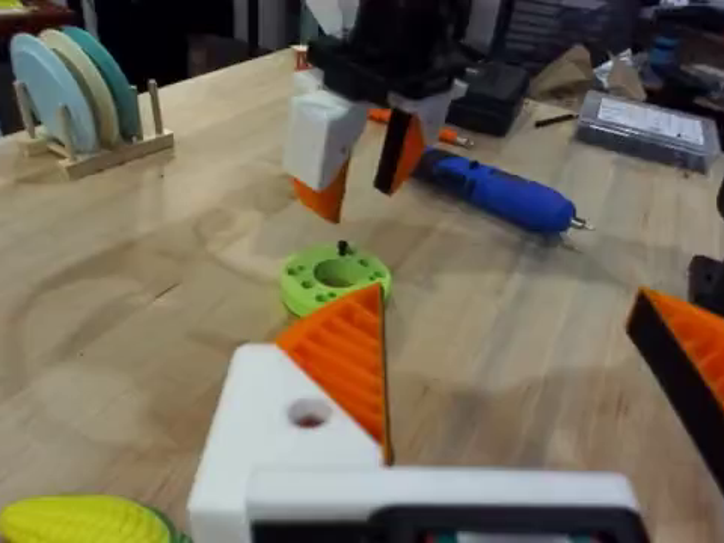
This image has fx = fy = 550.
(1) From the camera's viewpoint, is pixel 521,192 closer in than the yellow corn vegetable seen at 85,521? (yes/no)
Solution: No
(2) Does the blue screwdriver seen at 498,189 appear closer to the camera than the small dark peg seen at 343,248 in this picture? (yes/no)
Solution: No
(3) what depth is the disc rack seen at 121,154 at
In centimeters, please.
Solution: 57.9 centimeters
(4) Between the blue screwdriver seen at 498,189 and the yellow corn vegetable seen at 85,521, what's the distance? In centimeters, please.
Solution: 45.3 centimeters
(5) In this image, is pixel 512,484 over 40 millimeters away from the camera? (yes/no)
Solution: Yes
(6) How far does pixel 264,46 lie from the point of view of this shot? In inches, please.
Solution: 90.6 inches
